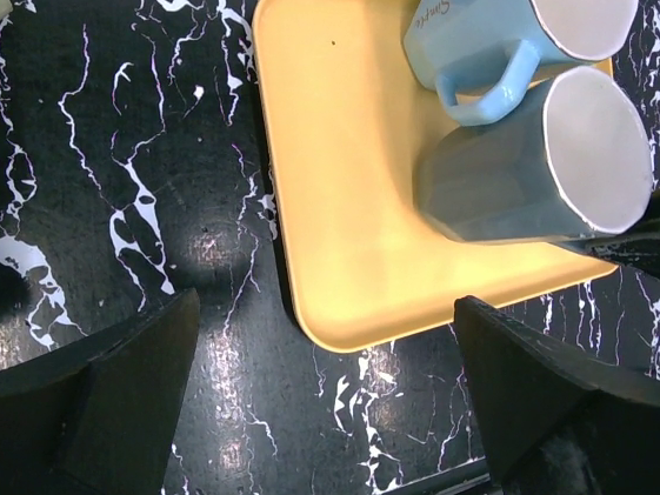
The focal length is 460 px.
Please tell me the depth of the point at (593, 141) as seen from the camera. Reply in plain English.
The point at (593, 141) has a depth from the camera of 224 mm.
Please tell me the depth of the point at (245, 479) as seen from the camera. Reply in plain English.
The point at (245, 479) has a depth from the camera of 264 mm.
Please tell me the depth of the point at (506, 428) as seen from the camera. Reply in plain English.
The point at (506, 428) has a depth from the camera of 106 mm.
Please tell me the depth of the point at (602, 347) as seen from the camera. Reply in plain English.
The point at (602, 347) has a depth from the camera of 396 mm.
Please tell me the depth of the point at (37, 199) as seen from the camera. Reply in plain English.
The point at (37, 199) has a depth from the camera of 219 mm.
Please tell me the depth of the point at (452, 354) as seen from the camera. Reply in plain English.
The point at (452, 354) has a depth from the camera of 326 mm.
